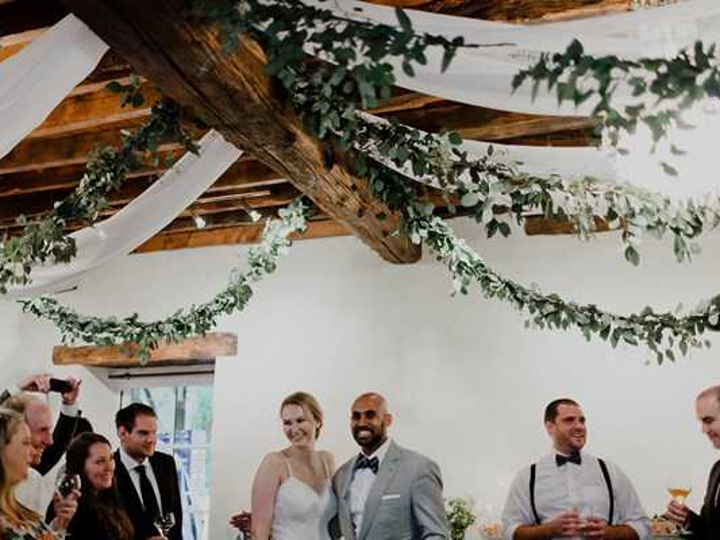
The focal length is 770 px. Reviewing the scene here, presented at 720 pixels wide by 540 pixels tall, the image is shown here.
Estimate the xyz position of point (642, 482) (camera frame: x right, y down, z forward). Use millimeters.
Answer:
(1556, 1173, 4284)

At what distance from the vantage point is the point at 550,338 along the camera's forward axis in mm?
4638

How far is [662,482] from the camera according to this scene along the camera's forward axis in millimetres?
4250

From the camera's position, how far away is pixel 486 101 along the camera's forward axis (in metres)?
2.26

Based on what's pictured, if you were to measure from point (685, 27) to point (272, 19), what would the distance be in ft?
3.41

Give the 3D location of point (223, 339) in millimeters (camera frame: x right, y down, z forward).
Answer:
(-939, 479, 5318)

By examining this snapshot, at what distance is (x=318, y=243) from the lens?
5.34 meters

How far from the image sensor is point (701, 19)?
76.4 inches

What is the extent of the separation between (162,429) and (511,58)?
464 centimetres

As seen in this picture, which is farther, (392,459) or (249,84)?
(392,459)

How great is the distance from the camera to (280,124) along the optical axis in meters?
2.65

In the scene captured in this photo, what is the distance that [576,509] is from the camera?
3686mm

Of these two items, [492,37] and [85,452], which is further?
[85,452]

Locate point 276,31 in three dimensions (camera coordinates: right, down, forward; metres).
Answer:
(-0.19, -0.53, 1.72)

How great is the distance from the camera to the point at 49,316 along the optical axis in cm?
449

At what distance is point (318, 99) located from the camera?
2.42 m

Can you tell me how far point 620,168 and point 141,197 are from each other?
200 cm

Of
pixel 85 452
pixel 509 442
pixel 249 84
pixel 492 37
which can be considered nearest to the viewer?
pixel 492 37

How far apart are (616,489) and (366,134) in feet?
7.69

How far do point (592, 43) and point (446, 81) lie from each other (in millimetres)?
414

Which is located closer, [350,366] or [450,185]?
[450,185]

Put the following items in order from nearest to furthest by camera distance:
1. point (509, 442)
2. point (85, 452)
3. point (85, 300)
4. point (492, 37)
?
point (492, 37) < point (85, 452) < point (509, 442) < point (85, 300)

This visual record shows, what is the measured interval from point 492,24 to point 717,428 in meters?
2.32
